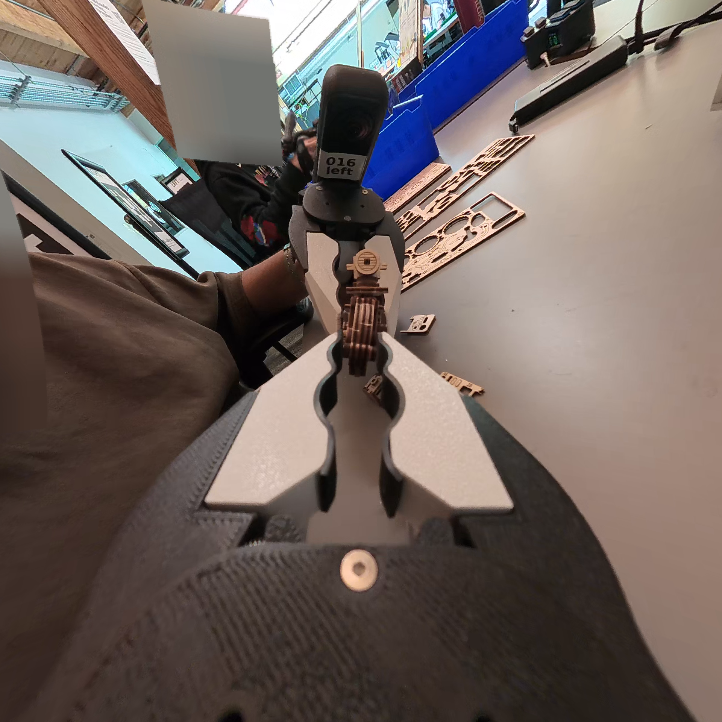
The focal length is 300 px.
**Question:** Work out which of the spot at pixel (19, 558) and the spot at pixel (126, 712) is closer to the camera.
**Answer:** spot at pixel (126, 712)

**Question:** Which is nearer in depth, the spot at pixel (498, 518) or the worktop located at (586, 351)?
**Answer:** spot at pixel (498, 518)

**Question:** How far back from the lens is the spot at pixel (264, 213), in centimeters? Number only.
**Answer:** 109.0

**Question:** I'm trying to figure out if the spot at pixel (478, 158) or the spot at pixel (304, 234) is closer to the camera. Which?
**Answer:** spot at pixel (304, 234)

